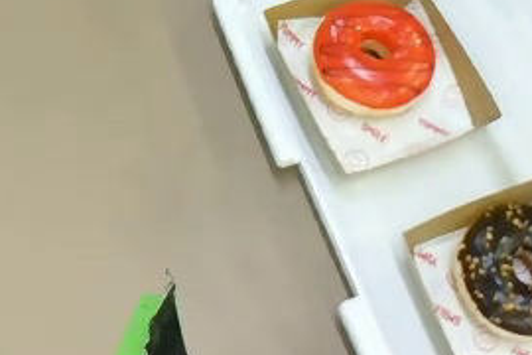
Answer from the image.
Q: Do you know how wide the red glazed donut at pixel column 371, row 46 is in cm?
A: 8.9 centimeters.
